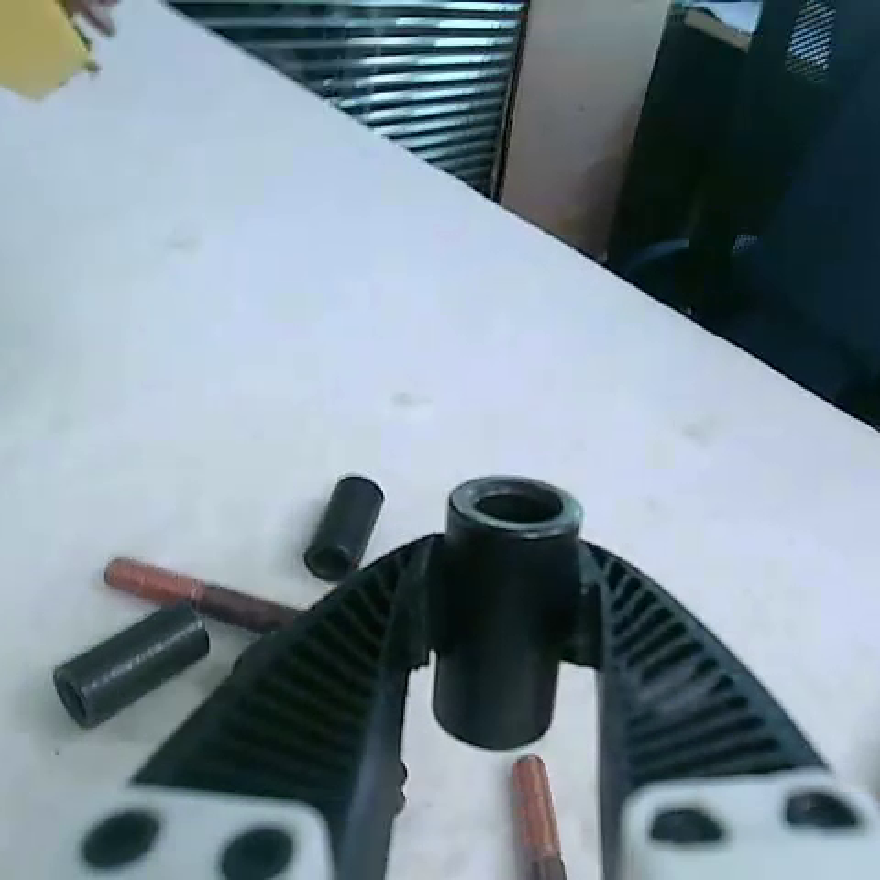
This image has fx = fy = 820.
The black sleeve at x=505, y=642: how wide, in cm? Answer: I'd put it at 2.2 centimetres.
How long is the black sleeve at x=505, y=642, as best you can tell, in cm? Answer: Somewhere around 4.2 centimetres.
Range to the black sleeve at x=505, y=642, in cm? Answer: Maybe 12.0 centimetres.
